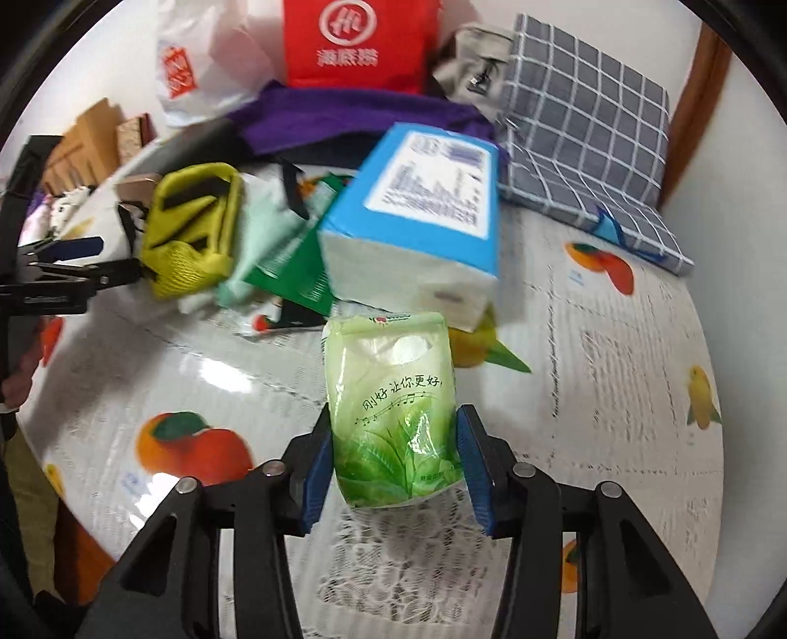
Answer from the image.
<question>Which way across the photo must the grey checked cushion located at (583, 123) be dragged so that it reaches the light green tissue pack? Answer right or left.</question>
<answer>left</answer>
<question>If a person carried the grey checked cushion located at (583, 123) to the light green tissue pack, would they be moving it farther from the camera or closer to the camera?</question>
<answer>closer</answer>
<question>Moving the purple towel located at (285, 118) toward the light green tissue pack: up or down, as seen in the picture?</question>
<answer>down</answer>
